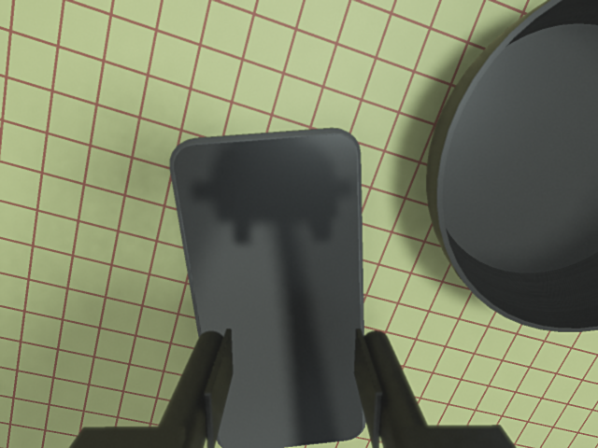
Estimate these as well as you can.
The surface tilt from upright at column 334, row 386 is 90°.
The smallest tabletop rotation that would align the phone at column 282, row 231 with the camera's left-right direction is 86°.
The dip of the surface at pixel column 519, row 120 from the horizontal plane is 0°.
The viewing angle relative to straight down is 18°.
